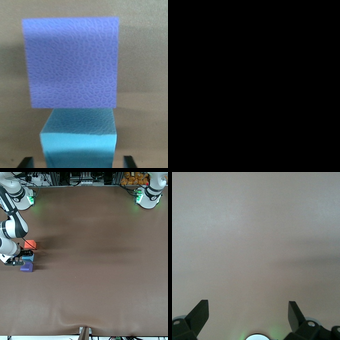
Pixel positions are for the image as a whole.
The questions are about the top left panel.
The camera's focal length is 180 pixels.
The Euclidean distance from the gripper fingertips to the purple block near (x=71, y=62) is 4 inches.
